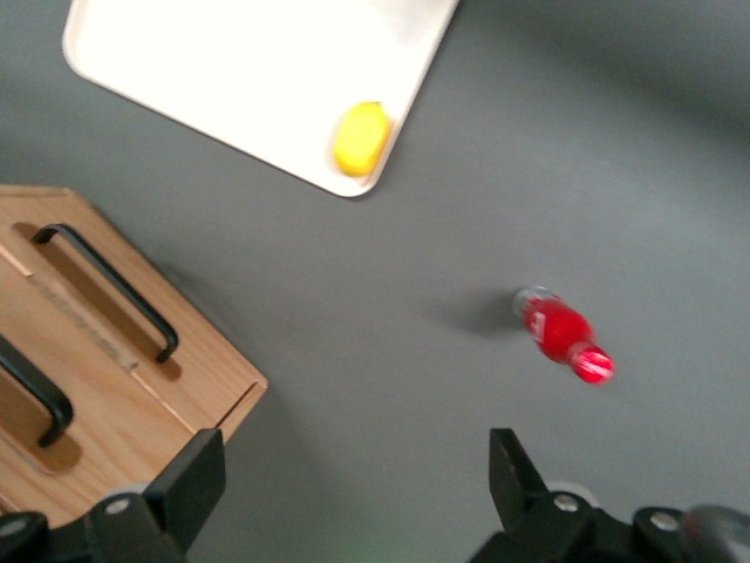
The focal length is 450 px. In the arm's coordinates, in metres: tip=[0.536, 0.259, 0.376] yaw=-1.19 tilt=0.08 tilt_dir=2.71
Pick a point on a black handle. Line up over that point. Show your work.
Black handle: pixel (42, 237)
Where the gripper would land: (393, 265)
Gap right in the picture ~ -0.330 m
Gap up in the picture ~ 0.051 m
Picture right, in the arm's axes = (cos(yaw), sin(yaw)) = (cos(-1.19), sin(-1.19)) = (0.372, -0.928)
Picture up, in the arm's axes = (-sin(yaw), cos(yaw)) = (0.928, 0.372)
Move = gap right * picture right + gap up * picture up = -0.330 * (0.372, -0.928) + 0.051 * (0.928, 0.372) = (-0.075, 0.325) m
Target = tip + move = (0.536, 0.259) + (-0.075, 0.325) = (0.461, 0.584) m
Distance to move = sqrt((-0.075)**2 + 0.325**2) = 0.334 m
Lined up already (within 0.02 m)? 0.334 >= 0.02, so no
